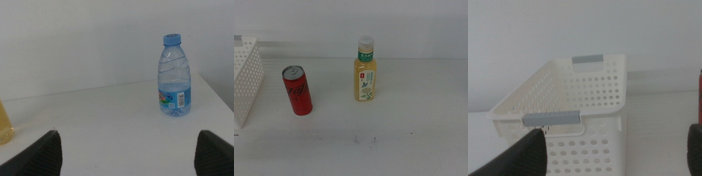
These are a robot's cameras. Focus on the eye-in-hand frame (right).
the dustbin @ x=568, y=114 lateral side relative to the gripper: Left
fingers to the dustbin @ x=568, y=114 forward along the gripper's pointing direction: 15.3 centimetres
